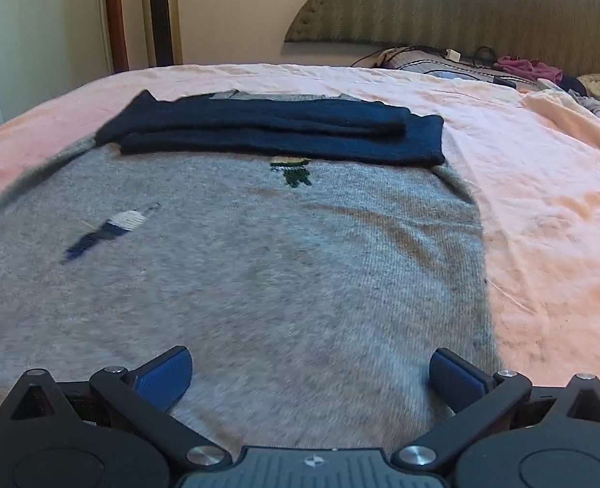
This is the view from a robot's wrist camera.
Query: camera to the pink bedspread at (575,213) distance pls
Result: 231 millimetres
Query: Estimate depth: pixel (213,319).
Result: 162 millimetres
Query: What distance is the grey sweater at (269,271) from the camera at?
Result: 188 millimetres
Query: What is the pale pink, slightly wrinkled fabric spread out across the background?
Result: A bedspread
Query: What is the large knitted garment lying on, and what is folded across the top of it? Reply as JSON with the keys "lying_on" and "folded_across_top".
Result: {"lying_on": "bed with a pale pink cover", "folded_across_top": "dark navy sleeves"}
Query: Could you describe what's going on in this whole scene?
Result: A grey knitted garment with dark navy sleeves folded across it lies on a bed with a pale pink cover. The two jaws of a gripper reach in from the bottom edge, and a few fabric items are piled at the far side of the bed. A padded-looking headboard and a plain wall are in the background.
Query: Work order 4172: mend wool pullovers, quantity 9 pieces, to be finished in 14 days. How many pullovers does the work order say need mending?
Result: 9 pieces
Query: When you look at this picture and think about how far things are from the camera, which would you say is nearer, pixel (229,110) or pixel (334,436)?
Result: pixel (334,436)
